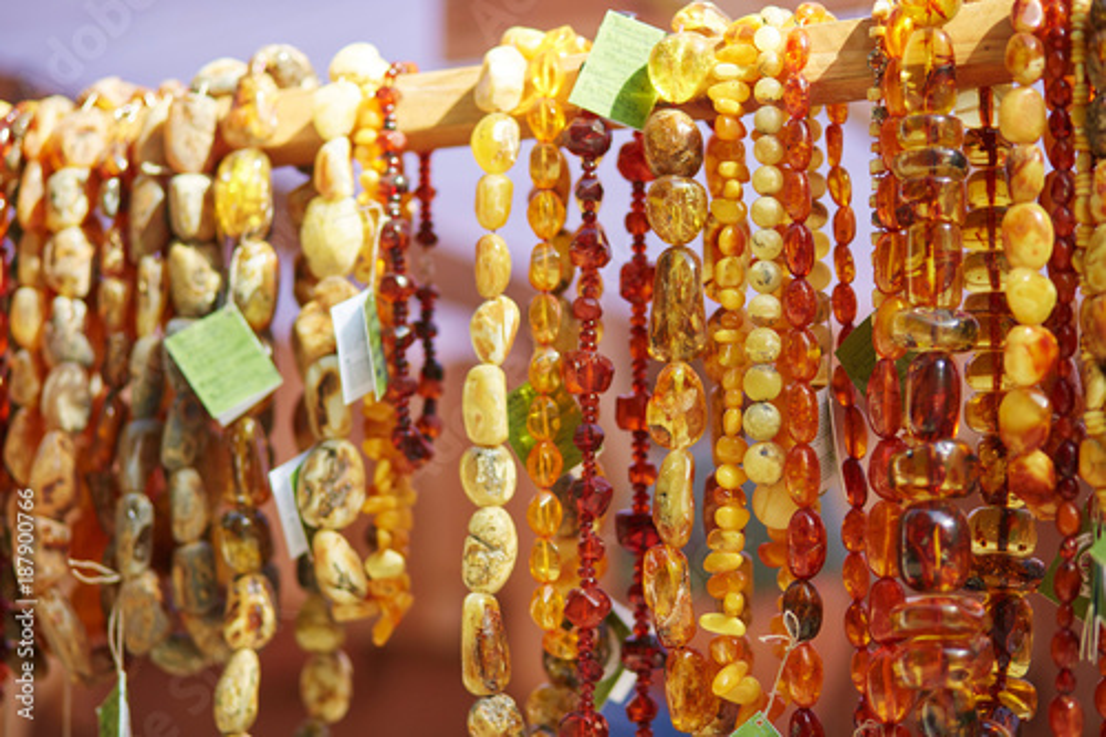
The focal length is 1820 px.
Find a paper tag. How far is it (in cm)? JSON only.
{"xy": [224, 364], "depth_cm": 55.9}
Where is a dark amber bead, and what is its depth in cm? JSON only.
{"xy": [934, 547], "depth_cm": 45.3}
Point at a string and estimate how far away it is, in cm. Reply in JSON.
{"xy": [786, 651], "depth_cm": 49.2}
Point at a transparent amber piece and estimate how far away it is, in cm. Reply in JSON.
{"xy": [677, 308], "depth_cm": 49.5}
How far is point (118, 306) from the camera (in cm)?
57.3
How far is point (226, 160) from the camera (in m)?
0.561
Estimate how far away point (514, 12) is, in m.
0.643
